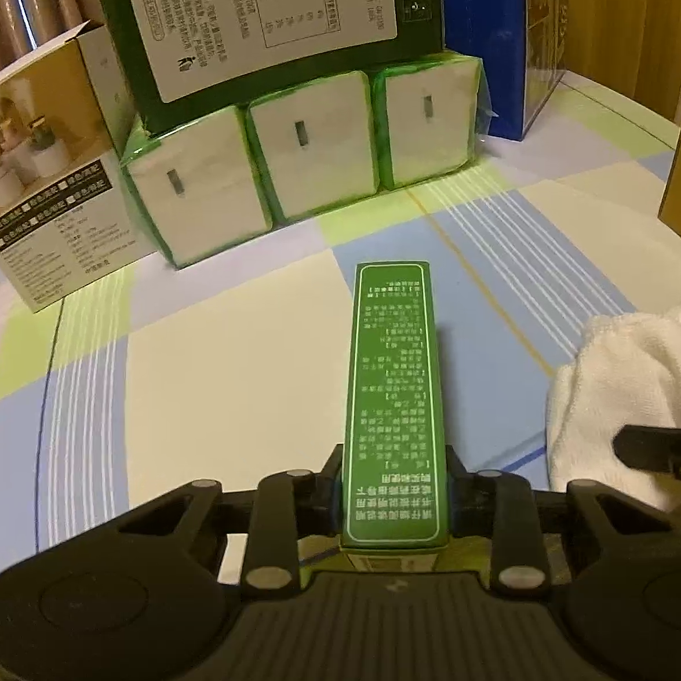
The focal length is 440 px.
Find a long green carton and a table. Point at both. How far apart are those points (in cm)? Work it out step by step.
Long green carton: pixel (394, 399), depth ≈ 13.2 cm
Table: pixel (222, 352), depth ≈ 22.7 cm
Difference in the image plane ≈ 9.7 cm
Depth difference = 22.7 − 13.2 = 9.5 cm
Total distance = √(difference in the image plane² + depth difference²) = √(9.7² + 9.5²) = 13.6 cm
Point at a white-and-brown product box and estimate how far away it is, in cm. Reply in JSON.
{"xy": [42, 178], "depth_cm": 20.0}
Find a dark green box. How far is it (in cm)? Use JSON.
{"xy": [269, 40], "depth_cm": 19.4}
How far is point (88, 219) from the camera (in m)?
0.240
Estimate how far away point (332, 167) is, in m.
0.274
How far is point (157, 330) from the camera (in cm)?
24.0
